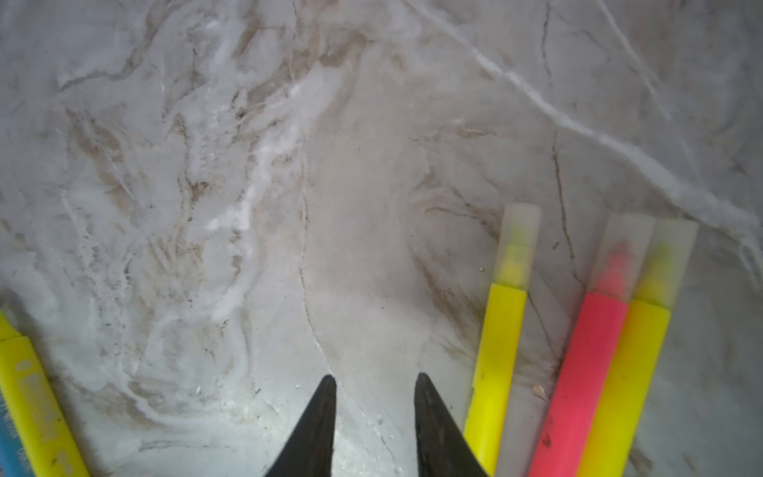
Q: Of the gripper's left or right sides in the wrist camera view, which one has the translucent pen cap at (520, 224)? Return JSON.
A: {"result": "right"}
Q: Suppose you trimmed away the left half of the picture. Would most of the translucent pen cap at (520, 224) remain? Return JSON.
A: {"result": "yes"}
